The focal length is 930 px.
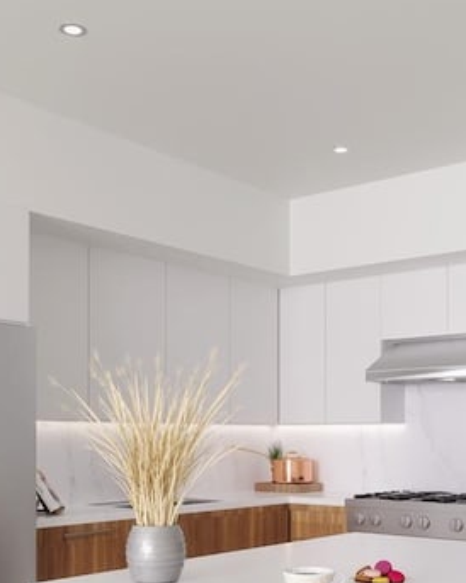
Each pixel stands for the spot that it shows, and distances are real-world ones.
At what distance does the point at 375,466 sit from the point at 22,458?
8.88ft

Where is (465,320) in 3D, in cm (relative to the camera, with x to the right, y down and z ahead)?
(132, 17, 523)

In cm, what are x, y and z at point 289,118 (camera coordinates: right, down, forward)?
(27, -79, 440)

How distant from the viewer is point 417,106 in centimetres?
421

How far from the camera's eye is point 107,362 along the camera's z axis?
5.11 meters

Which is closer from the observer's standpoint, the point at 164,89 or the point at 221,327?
the point at 164,89

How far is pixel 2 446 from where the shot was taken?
3.91 m

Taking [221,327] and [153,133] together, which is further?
[221,327]

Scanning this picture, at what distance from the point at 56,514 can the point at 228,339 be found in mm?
1710

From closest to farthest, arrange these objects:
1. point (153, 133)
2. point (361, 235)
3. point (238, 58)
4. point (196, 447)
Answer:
point (196, 447), point (238, 58), point (153, 133), point (361, 235)

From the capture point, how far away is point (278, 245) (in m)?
5.69

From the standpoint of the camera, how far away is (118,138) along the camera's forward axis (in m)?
4.67

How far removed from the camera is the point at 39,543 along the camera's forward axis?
4150mm

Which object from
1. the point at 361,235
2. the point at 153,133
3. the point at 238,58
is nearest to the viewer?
the point at 238,58

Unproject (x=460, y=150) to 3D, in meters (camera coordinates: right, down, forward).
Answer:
(1.17, -0.72, 4.83)

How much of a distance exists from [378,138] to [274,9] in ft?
4.85

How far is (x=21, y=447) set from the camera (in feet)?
13.1

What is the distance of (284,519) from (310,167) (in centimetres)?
212

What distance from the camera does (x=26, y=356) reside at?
406cm

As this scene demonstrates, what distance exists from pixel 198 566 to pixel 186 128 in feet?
7.91

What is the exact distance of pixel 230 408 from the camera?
226 inches

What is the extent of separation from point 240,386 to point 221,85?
2348 mm

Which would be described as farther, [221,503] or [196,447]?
[221,503]
